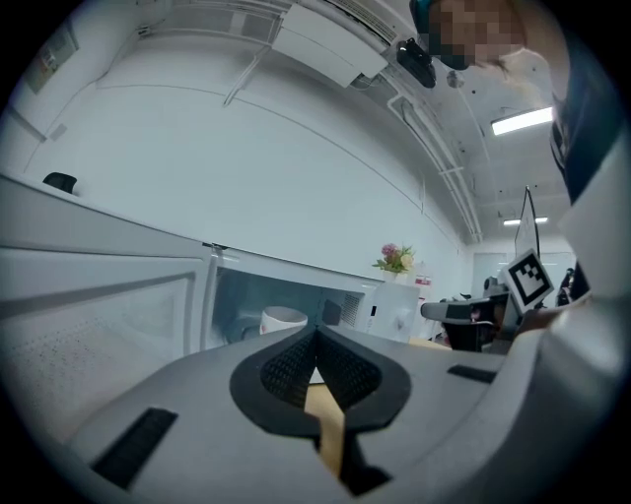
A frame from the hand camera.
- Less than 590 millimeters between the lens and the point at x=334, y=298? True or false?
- True.
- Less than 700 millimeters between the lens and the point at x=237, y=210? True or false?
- False.
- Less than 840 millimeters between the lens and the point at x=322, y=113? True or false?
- False.
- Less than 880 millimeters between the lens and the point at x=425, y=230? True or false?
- False.
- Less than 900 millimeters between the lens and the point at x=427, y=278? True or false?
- False.
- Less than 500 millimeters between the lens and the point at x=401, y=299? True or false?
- True.
